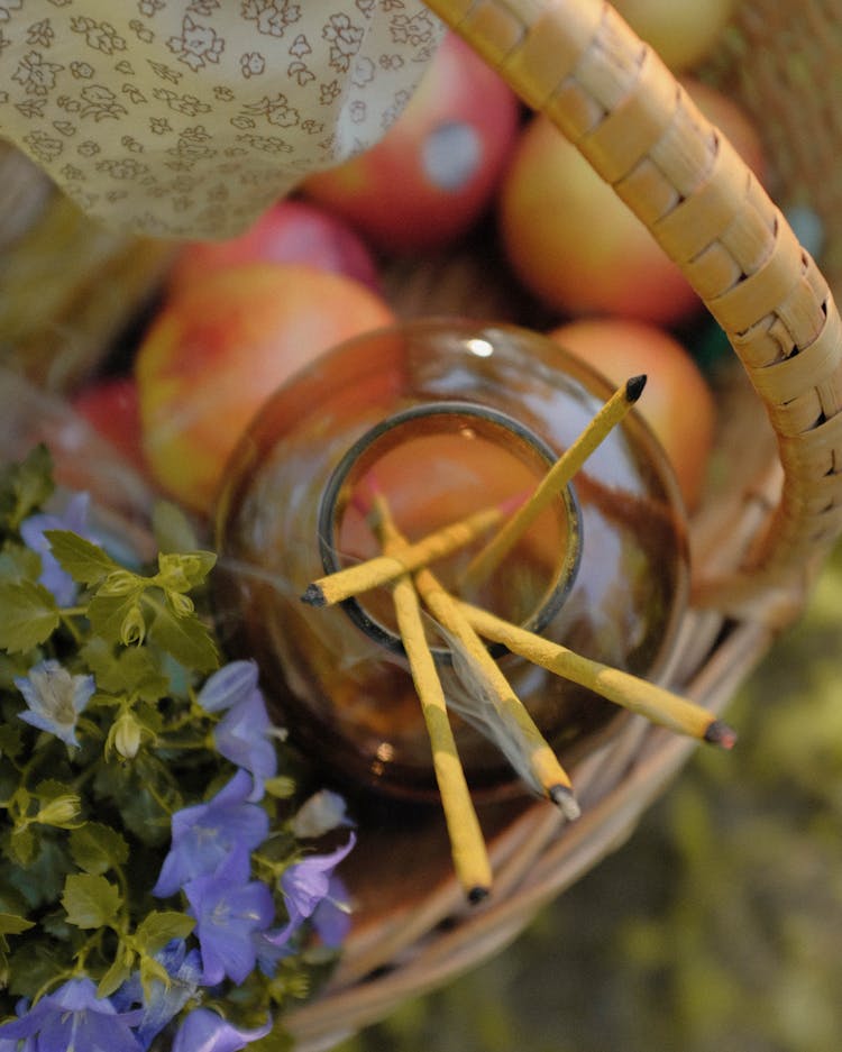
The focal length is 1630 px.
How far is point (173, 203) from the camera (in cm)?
41.1
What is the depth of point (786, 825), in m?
0.672
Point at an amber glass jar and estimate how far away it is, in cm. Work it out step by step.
Location: (435, 477)
Edges: (219, 622), (664, 457)
Size in the image = √((664 − 219)² + (622 − 457)²) = 475 px
Physical size ≈ 11.1 cm
Depth = focal length × physical size ÷ size in the image = 1630 × 11.1 ÷ 475 = 38.1 cm
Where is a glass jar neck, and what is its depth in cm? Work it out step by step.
Location: (445, 494)
Edges: (332, 472), (579, 555)
Size in the image = √((579 − 332)² + (555 − 472)²) = 261 px
Physical size ≈ 6.0 cm
Depth = focal length × physical size ÷ size in the image = 1630 × 6.0 ÷ 261 = 37.5 cm
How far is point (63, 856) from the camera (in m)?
0.342
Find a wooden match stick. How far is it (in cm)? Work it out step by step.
Location: (441, 735)
Edges: (384, 510), (478, 900)
Size in the image = √((478 − 384)² + (900 − 510)²) = 401 px
Physical size ≈ 7.4 cm
Depth = focal length × physical size ÷ size in the image = 1630 × 7.4 ÷ 401 = 30.1 cm
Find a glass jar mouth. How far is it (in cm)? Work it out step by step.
Location: (393, 439)
Edges: (328, 482), (579, 547)
Size in the image = √((579 − 328)² + (547 − 482)²) = 259 px
Physical size ≈ 5.7 cm
Depth = focal length × physical size ÷ size in the image = 1630 × 5.7 ÷ 259 = 35.9 cm
